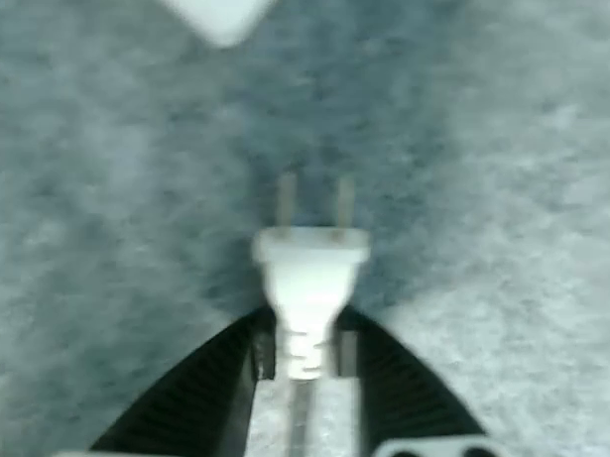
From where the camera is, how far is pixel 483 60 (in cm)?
7.4

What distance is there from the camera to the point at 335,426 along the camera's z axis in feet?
0.41

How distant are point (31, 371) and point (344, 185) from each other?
0.10m

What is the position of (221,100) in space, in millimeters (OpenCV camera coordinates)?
(-15, -23, 82)

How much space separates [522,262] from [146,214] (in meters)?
0.08

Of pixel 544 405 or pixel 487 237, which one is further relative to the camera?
pixel 544 405

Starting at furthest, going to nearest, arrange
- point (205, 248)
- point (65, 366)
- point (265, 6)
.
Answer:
point (65, 366), point (205, 248), point (265, 6)

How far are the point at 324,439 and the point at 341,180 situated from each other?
79 mm

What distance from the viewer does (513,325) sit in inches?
3.91

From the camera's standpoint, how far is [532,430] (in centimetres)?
11.5

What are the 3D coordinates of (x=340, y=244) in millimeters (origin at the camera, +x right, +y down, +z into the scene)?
(8, 3, 95)

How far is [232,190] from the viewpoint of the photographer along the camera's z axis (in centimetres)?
9.0

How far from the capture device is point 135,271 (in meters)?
0.10

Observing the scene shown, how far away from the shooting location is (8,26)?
8.0 centimetres

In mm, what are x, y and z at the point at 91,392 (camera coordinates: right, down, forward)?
(-57, 44, 123)

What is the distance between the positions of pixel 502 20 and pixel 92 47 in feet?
0.23

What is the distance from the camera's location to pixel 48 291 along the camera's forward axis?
0.11m

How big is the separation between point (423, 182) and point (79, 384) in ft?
0.34

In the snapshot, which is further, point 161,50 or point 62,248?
point 62,248

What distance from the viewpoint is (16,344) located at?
0.12m

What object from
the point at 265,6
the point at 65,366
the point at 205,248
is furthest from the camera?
the point at 65,366

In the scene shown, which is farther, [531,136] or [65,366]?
[65,366]

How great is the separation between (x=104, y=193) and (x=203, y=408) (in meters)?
0.05
